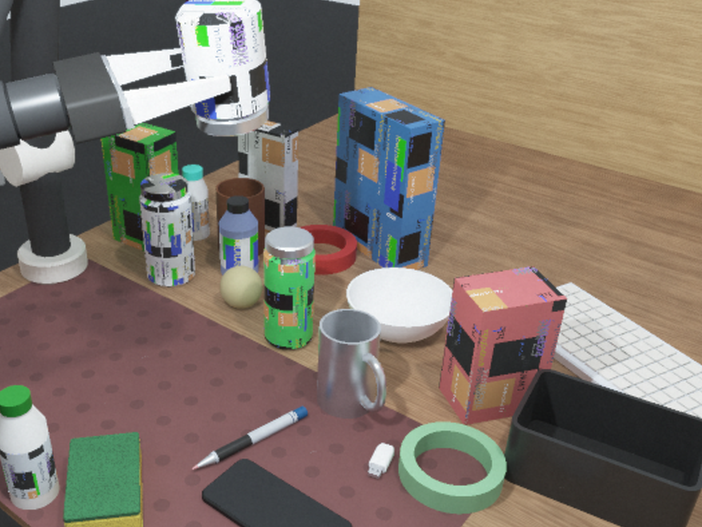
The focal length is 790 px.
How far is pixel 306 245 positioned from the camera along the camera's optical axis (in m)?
0.911

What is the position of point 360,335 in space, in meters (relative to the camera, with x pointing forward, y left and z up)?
(0.892, -0.010, -0.080)

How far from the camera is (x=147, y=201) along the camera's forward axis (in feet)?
3.349

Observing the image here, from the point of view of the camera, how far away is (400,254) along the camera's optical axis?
112.2cm

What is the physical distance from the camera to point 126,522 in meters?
0.706

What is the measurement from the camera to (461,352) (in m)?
0.861

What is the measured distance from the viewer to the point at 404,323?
103.5 centimetres

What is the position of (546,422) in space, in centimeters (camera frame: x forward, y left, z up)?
(88.9, -20.9, -17.2)

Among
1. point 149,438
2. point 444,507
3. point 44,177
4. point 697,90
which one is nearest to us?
point 444,507

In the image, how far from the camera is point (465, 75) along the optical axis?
1577 mm

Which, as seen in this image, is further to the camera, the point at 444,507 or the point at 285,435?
the point at 285,435

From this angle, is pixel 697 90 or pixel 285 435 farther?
pixel 697 90

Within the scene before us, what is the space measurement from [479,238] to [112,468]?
0.699 meters

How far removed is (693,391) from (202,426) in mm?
546

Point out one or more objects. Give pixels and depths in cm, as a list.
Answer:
- jar (167, 229): 103.3 cm
- bowl (401, 302): 106.3 cm

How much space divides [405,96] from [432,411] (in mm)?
927

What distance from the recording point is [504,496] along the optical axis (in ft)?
2.611

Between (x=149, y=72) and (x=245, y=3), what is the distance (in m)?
0.118
